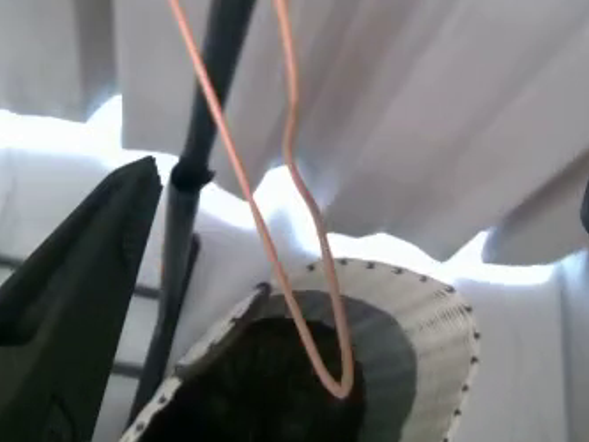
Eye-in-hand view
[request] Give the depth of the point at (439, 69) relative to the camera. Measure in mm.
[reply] ~738 mm.
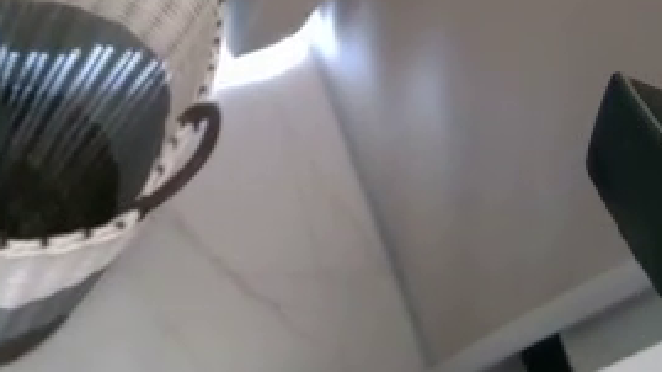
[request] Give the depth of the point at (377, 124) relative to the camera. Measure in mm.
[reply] ~1494 mm.
